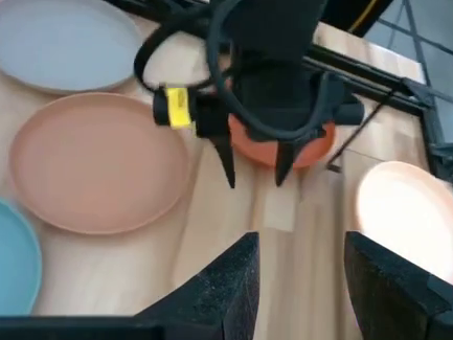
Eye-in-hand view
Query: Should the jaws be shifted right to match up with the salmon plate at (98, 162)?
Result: no
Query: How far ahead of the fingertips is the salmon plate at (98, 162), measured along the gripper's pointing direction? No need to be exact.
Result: approx. 28 centimetres
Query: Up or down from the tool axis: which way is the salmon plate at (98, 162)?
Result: down
